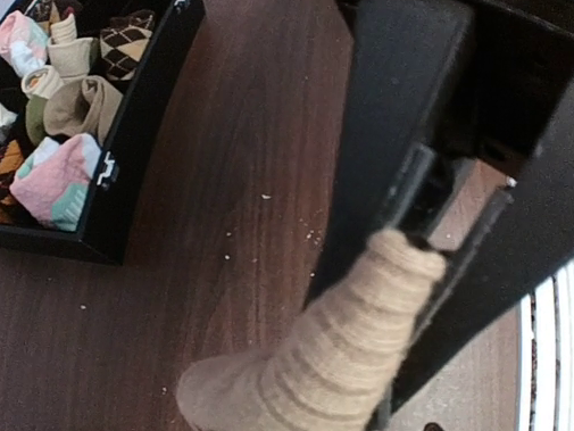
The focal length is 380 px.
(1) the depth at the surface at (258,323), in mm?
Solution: around 316 mm
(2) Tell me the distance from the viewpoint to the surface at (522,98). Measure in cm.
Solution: around 6.3 cm
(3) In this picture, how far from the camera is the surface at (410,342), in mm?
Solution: around 59 mm
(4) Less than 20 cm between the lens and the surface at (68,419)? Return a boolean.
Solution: false
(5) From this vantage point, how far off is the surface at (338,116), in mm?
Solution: around 392 mm
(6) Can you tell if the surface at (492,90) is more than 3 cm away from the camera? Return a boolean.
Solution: true
